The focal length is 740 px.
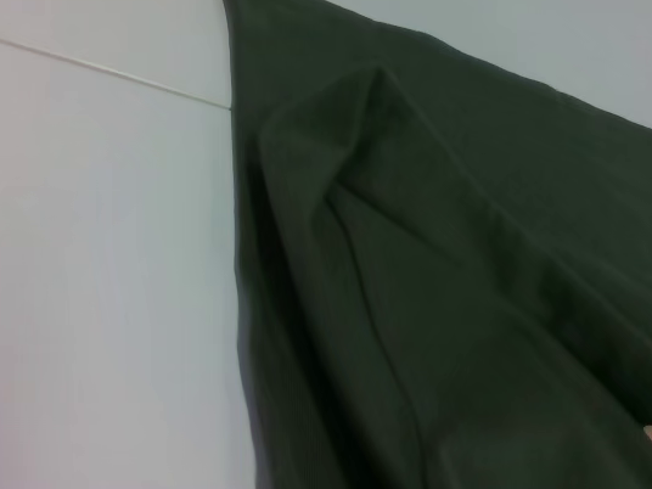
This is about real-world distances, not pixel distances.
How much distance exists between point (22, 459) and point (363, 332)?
0.401ft

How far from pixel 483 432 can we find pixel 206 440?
104mm

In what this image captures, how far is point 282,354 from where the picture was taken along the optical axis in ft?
0.793

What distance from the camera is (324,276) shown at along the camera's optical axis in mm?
276

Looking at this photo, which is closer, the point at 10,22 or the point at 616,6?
the point at 10,22

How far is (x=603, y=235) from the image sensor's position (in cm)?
41.5

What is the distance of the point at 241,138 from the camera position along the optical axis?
0.316m

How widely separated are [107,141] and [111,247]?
0.053 meters

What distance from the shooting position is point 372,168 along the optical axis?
1.124ft

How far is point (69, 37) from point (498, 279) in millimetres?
212

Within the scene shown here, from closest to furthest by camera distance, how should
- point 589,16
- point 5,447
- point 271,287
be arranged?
point 5,447 < point 271,287 < point 589,16

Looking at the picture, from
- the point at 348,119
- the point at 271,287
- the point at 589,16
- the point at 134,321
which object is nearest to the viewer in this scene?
the point at 134,321

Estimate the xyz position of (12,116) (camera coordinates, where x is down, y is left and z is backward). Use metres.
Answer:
(-0.046, 0.111, -0.263)

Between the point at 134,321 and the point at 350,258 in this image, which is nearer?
the point at 134,321

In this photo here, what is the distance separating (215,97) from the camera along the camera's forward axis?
331mm

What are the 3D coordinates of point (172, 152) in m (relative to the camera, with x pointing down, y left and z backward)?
(-0.036, 0.061, -0.291)

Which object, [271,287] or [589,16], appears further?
[589,16]

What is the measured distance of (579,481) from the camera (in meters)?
0.271

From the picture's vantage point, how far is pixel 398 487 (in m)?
0.229

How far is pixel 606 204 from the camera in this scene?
17.44 inches

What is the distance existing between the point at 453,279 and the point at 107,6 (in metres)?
0.199

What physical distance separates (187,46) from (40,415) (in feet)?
0.681

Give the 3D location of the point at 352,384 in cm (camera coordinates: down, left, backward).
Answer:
(4.6, -0.9, -24.5)
